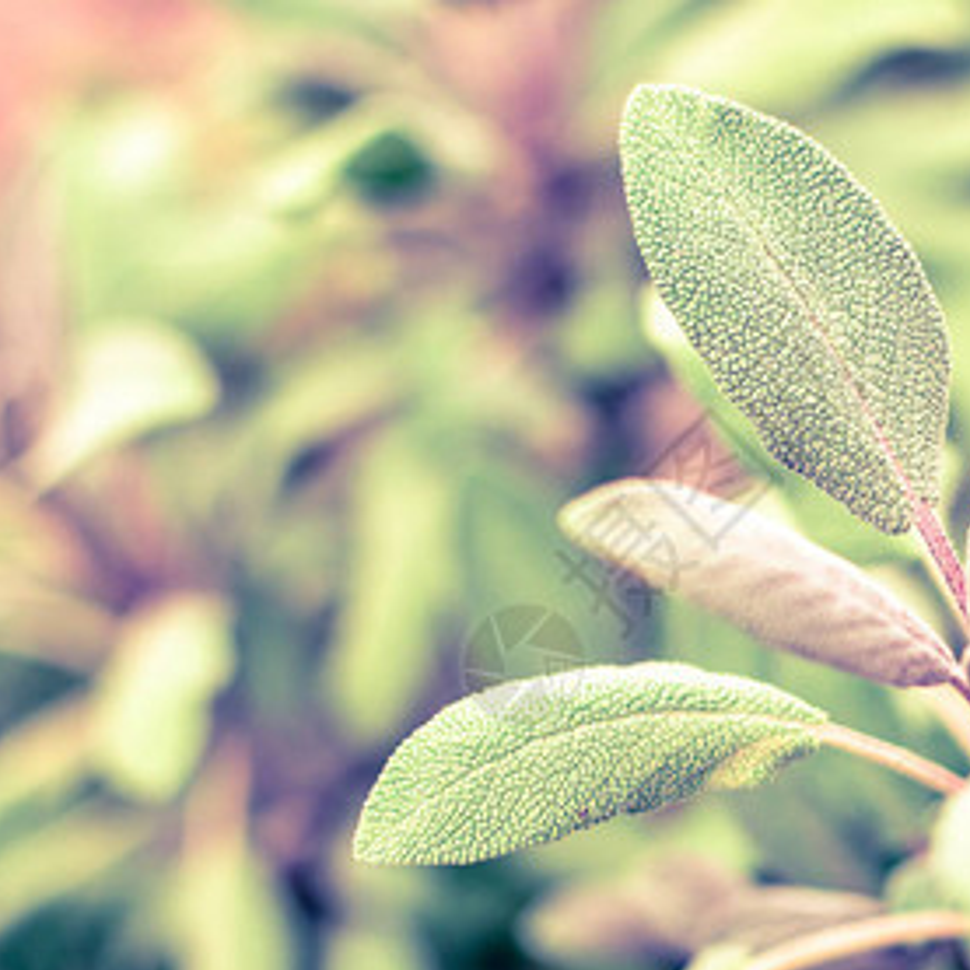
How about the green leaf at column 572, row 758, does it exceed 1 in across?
No.
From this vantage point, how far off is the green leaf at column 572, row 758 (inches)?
7.2 in.
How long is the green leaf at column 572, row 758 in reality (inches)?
1.6 in.
